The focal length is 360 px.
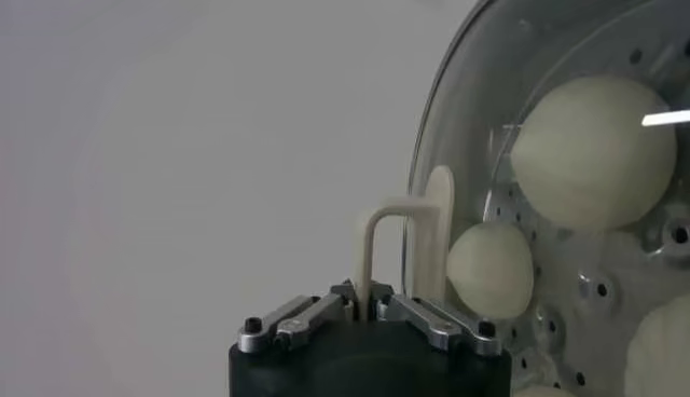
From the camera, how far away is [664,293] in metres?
0.152

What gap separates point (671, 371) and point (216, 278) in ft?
1.693

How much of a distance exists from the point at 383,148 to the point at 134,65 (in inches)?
14.27

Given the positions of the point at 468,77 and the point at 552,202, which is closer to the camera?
the point at 552,202

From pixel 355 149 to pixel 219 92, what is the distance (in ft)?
0.683

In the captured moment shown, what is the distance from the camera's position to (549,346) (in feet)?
0.723

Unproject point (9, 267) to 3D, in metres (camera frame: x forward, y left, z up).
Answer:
(0.485, 0.465, -0.092)

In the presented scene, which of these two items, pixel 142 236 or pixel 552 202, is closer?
pixel 552 202

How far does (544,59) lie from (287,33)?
1.239 ft

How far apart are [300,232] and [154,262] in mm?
215

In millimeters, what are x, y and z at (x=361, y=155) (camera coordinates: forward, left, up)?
(533, -23, 66)

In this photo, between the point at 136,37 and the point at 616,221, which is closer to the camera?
the point at 616,221

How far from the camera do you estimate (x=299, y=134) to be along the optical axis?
0.515m

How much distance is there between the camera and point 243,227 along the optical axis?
1.717 feet

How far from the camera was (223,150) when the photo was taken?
0.505 meters

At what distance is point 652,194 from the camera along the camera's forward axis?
0.517ft

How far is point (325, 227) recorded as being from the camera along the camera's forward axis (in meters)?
0.540

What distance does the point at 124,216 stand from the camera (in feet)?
1.636

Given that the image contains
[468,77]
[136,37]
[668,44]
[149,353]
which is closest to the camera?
[668,44]

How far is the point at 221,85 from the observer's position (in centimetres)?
49.3

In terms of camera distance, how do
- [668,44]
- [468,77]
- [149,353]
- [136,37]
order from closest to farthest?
[668,44]
[468,77]
[136,37]
[149,353]

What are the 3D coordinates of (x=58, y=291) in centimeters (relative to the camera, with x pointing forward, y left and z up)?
(49.9, 41.0, -13.0)

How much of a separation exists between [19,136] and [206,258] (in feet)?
0.946
